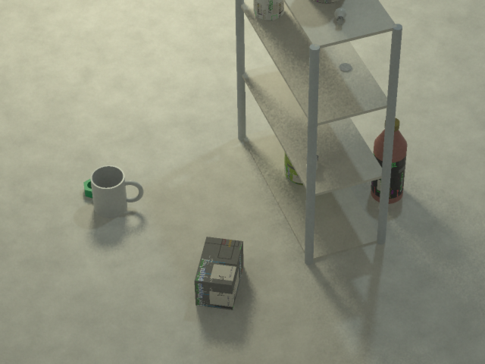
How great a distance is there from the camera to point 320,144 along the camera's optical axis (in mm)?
2909

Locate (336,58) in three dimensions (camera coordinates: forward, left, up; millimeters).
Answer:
(2815, -181, 237)

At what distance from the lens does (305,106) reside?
2.717 metres

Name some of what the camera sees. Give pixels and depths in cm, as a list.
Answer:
- box (219, 273): 282.2 cm
- bulb (340, 15): 258.9 cm

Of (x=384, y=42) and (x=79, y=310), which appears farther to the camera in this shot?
(x=384, y=42)

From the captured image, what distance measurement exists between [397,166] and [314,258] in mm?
257

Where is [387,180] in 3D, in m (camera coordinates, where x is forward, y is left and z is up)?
(2.845, -0.282, 0.002)

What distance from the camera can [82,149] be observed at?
10.446 feet

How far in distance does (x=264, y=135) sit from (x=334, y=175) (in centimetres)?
38.9

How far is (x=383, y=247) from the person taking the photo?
2964 mm

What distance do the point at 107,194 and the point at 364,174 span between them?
534 millimetres

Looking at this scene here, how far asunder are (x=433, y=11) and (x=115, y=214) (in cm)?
99.1

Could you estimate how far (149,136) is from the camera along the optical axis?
3211 millimetres

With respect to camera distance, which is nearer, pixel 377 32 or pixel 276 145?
pixel 377 32

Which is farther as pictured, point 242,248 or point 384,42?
point 384,42

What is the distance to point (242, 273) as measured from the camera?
9.575 feet

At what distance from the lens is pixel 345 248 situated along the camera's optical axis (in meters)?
2.955

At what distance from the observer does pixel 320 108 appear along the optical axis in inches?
106.75
